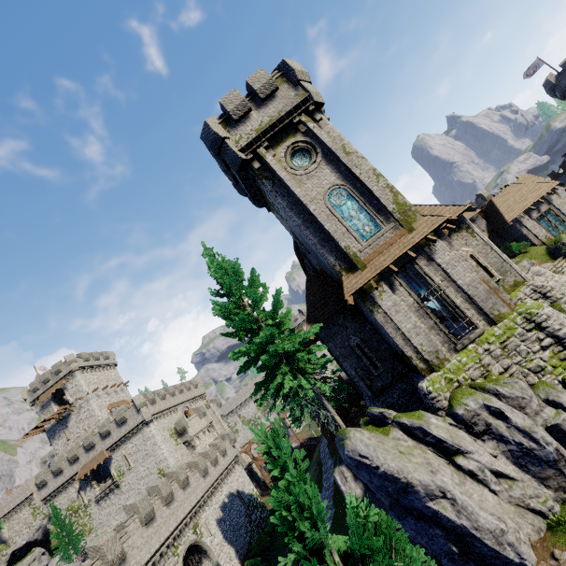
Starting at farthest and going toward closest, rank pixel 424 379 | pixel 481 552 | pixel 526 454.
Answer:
pixel 424 379 > pixel 526 454 > pixel 481 552

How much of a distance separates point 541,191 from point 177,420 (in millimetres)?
57306

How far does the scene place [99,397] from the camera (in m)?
54.4

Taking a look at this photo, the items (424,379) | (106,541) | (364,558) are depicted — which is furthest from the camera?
(106,541)

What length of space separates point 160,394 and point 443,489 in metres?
47.4

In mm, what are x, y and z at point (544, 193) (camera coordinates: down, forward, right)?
(-9810, 32149, 28670)

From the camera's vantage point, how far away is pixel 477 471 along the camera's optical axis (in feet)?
39.0

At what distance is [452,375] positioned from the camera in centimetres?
1448

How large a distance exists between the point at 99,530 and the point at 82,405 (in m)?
19.0

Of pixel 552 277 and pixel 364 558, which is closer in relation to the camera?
pixel 364 558

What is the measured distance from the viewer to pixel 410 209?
16992mm

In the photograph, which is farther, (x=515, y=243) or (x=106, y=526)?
(x=106, y=526)

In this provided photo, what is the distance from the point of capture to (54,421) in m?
52.9

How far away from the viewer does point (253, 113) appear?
19.1m

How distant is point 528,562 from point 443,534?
2.53 m

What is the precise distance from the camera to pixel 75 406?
173ft

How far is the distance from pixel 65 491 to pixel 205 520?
95.1 ft

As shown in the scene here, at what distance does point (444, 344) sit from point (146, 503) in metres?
26.2

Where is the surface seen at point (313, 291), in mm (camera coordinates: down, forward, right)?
(573, 20730, 2138)

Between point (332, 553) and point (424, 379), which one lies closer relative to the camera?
point (332, 553)

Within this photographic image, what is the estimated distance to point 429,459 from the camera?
41.0ft

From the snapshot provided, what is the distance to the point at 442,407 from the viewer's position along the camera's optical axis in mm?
13980

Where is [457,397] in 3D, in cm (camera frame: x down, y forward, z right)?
(514, 1344, 788)
